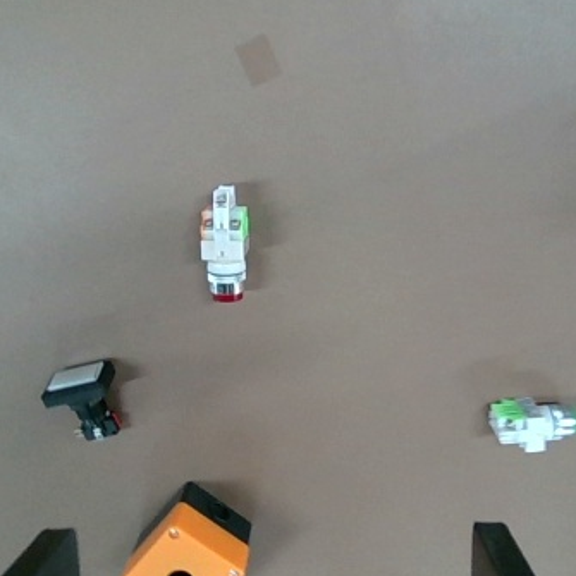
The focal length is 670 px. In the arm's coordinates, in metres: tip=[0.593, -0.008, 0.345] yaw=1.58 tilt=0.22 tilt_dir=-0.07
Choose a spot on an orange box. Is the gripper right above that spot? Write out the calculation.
Orange box: at (188, 564)
Spot straight below the gripper: (314, 230)
Error right in the picture ≈ -0.102 m
Error up in the picture ≈ -0.248 m
Picture right, in the arm's axes = (cos(yaw), sin(yaw)) = (cos(1.58), sin(1.58)) = (-0.009, 1.000)
Picture up, in the arm's axes = (-sin(yaw), cos(yaw)) = (-1.000, -0.009)
Move = error right * picture right + error up * picture up = -0.102 * (-0.009, 1.000) + (-0.248) * (-1.000, -0.009) = (0.249, -0.100) m
Target = tip + move = (0.593, -0.008) + (0.249, -0.100) = (0.842, -0.108) m
Length of the move = sqrt(0.249^2 + (-0.100)^2) = 0.268 m
Lined up (within 0.02 m)? 0.268 >= 0.02, so no
